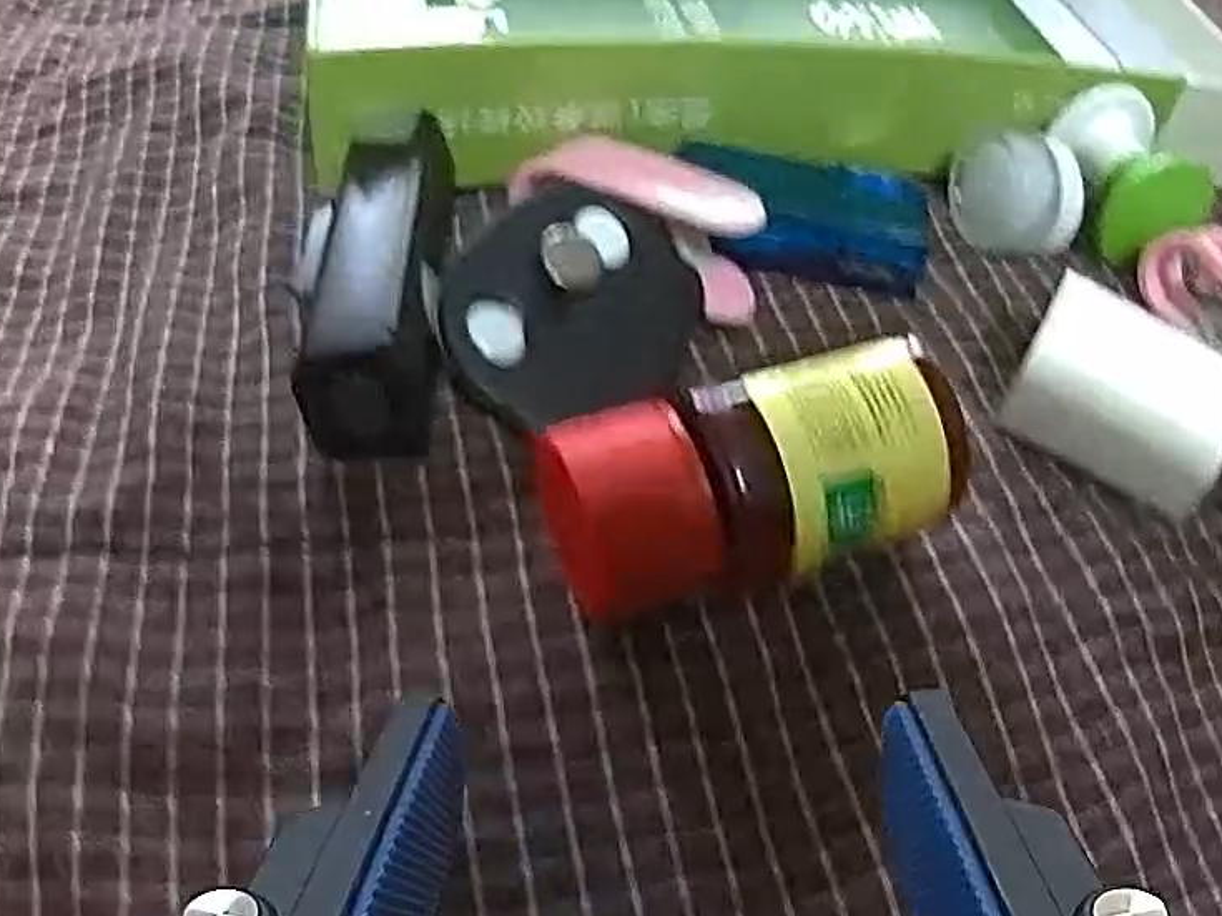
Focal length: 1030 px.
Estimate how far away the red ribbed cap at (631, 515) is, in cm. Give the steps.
True size ≈ 2.6 cm
Edges: (595, 414), (663, 604)
Size in the image = √((663 − 595)² + (604 − 414)²) = 202 px
Distance from the camera = focal length × true size / size in the image = 1030 × 2.6 / 202 = 13.3 cm
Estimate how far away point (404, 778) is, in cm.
9.7
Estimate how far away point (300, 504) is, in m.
0.151
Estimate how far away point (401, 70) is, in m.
0.176
